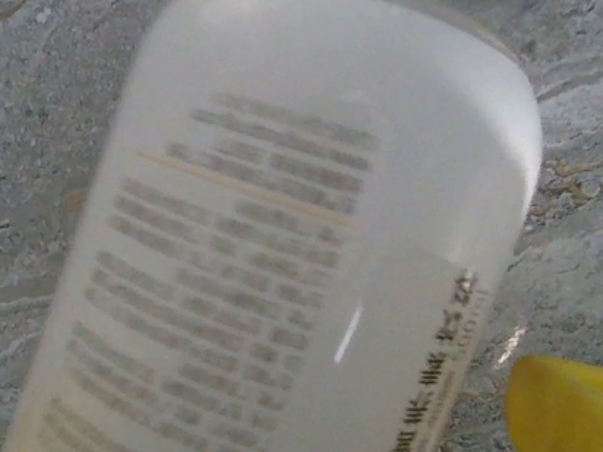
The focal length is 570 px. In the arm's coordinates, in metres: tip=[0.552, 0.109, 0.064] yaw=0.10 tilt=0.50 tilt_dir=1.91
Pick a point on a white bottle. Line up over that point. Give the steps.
White bottle: pixel (300, 259)
Where the gripper would land: (235, 389)
Gap right in the image ≈ 0.011 m
Gap up in the image ≈ 0.024 m
Image right, in the arm's axes = (cos(yaw), sin(yaw)) = (cos(0.10), sin(0.10)) = (0.995, 0.100)
Image up, in the arm's axes = (-sin(yaw), cos(yaw)) = (-0.100, 0.995)
Move = gap right × image right + gap up × image up = 0.011 × (0.995, 0.100) + 0.024 × (-0.100, 0.995) = (0.009, 0.025) m
New position = tip + move = (0.552, 0.109) + (0.009, 0.025) = (0.561, 0.134) m
Distance to move = √(0.009² + 0.025²) = 0.027 m
Already lined up (within 0.02 m)? 0.027 ≥ 0.02, so no
